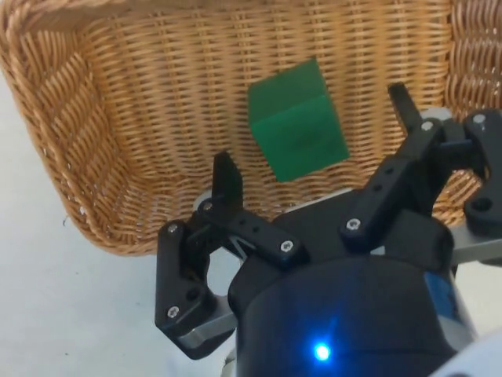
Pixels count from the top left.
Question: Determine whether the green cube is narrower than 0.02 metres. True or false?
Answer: false

